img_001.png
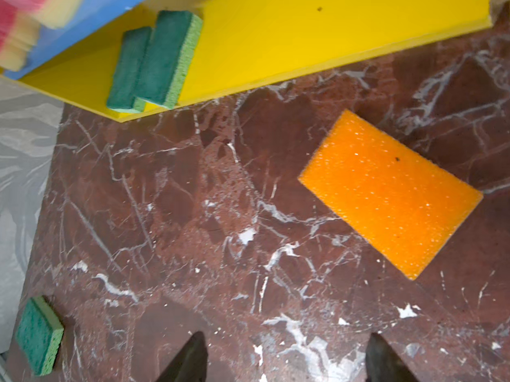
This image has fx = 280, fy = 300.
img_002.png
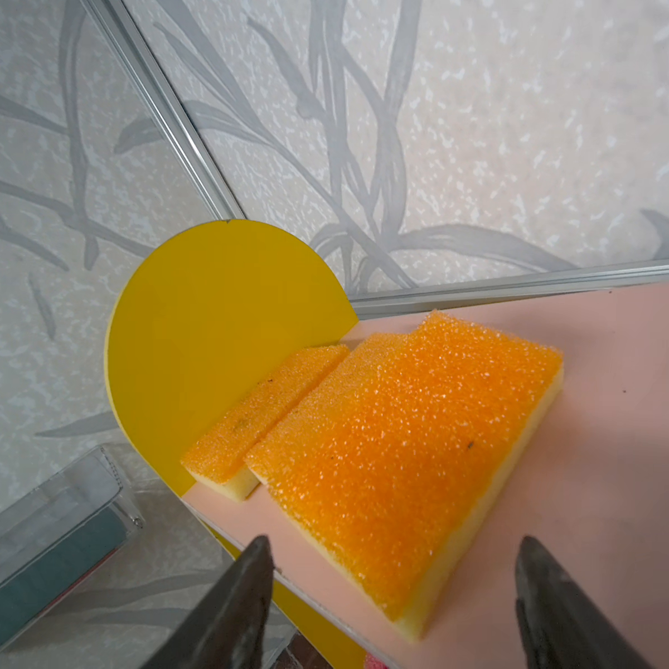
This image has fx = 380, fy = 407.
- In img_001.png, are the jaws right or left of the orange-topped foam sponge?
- Left.
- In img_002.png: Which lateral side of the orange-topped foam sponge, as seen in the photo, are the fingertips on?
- Right.
